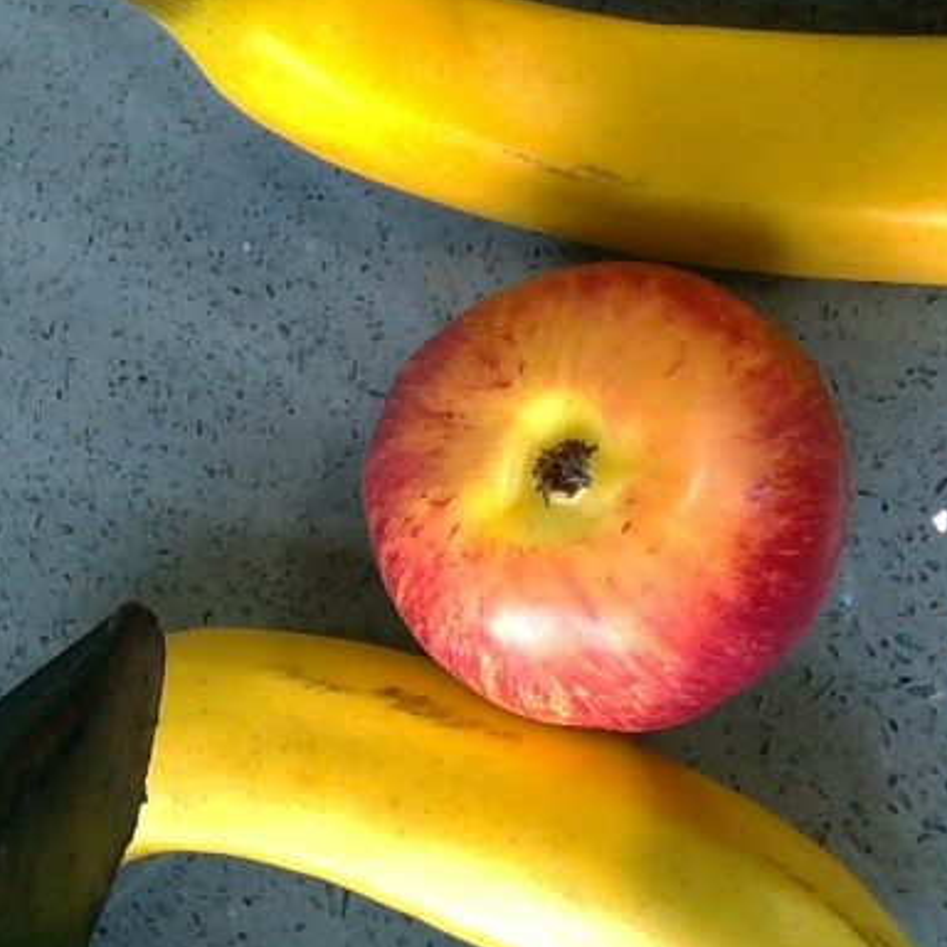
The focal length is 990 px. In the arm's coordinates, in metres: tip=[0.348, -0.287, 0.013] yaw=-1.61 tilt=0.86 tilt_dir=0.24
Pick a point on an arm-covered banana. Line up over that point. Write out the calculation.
Arm-covered banana: at (489, 802)
Going straight down, the gripper lands at: (585, 657)
Error right in the image ≈ -0.019 m
Error up in the image ≈ -0.019 m
Image right, in the arm's axes = (cos(yaw), sin(yaw)) = (cos(-1.61), sin(-1.61)) = (-0.039, -0.999)
Image up, in the arm's axes = (-sin(yaw), cos(yaw)) = (0.999, -0.039)
Move = error right × image right + error up × image up = -0.019 × (-0.039, -0.999) + (-0.019) × (0.999, -0.039) = (-0.018, 0.020) m
Goal = tip + move = (0.348, -0.287) + (-0.018, 0.020) = (0.330, -0.267) m
Length of the move = √((-0.018)² + 0.020²) = 0.027 m
Lined up to begin with (within 0.02 m)? 0.027 ≥ 0.02, so no
